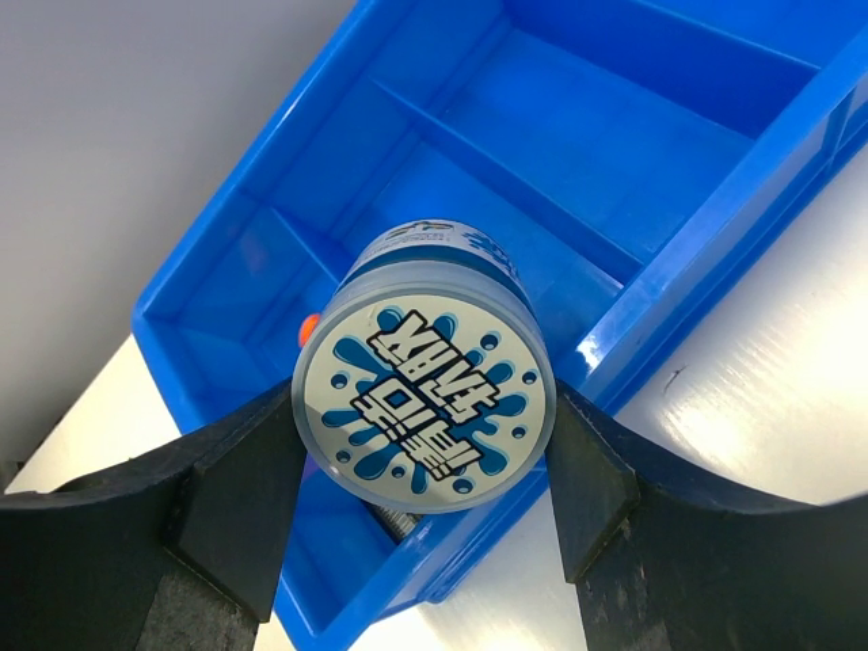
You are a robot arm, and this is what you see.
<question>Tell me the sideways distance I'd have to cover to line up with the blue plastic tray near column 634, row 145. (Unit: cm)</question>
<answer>9.4 centimeters right</answer>
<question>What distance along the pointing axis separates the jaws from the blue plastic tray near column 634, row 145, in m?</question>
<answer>0.144 meters</answer>
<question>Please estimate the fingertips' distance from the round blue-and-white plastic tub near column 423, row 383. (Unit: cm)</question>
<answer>2.9 centimeters</answer>
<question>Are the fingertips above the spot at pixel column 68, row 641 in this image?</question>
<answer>yes</answer>
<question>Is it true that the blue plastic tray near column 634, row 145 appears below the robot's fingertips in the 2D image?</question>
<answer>no</answer>
